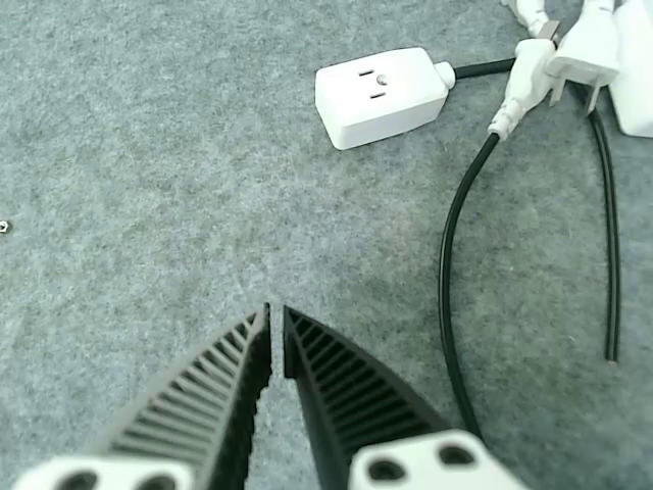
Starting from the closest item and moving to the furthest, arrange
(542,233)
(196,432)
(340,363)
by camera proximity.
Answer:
(196,432) → (340,363) → (542,233)

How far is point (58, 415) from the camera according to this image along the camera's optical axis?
0.189 metres

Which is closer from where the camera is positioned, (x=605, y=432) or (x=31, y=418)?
(x=605, y=432)

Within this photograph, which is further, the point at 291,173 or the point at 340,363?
the point at 291,173

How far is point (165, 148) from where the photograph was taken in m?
0.222

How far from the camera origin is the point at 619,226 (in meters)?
0.172

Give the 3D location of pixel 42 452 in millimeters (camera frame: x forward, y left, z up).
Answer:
(186, 114, -84)

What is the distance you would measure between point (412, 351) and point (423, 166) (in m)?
0.076

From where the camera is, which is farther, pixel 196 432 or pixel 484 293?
pixel 484 293

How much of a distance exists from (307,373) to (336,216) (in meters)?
0.100

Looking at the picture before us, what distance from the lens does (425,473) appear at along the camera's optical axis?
71mm

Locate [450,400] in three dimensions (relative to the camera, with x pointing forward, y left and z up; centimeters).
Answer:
(16.3, -4.4, -5.5)

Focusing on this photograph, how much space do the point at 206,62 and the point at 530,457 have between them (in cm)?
22.2

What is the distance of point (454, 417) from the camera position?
0.527 feet

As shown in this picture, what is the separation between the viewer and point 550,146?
186 millimetres

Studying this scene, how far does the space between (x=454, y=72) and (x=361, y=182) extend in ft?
0.206

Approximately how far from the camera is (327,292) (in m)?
0.183

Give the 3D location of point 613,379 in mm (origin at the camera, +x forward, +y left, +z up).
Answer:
(156, -98, -46)

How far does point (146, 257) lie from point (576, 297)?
6.85 inches

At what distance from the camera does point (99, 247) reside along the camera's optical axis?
211mm

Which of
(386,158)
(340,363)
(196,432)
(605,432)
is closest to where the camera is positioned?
(196,432)

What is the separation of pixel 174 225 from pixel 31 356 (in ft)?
0.273

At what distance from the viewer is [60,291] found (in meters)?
0.208
